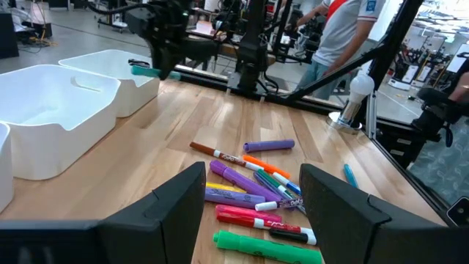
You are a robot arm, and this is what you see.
Looking down the gripper's axis, the fingertips are behind the purple marker seen at (225, 171) by 23 centimetres.
Looking down the gripper's axis, the fingertips are behind the green marker seen at (277, 251) by 10 centimetres.
Looking down the gripper's axis, the fingertips are behind the red marker seen at (242, 220) by 14 centimetres.
